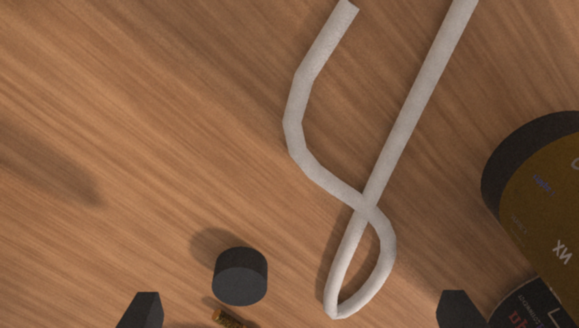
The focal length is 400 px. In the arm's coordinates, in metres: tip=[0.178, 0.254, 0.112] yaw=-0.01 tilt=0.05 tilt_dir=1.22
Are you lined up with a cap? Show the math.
Cap: at (240, 277)
Where the gripper would land: (296, 241)
Offset right in the picture ≈ -0.023 m
Offset up in the picture ≈ -0.007 m
Picture right, in the arm's axes = (cos(yaw), sin(yaw)) = (cos(-0.01), sin(-0.01)) = (1.000, -0.010)
Picture up, in the arm's axes = (-sin(yaw), cos(yaw)) = (0.010, 1.000)
Move = offset right × picture right + offset up × picture up = -0.023 × (1.000, -0.010) + (-0.007) × (0.010, 1.000) = (-0.023, -0.007) m
Target = tip + move = (0.178, 0.254) + (-0.023, -0.007) = (0.155, 0.247) m
Length of the move = √((-0.023)² + (-0.007)²) = 0.024 m
Lined up (within 0.02 m)? 0.024 ≥ 0.02, so no
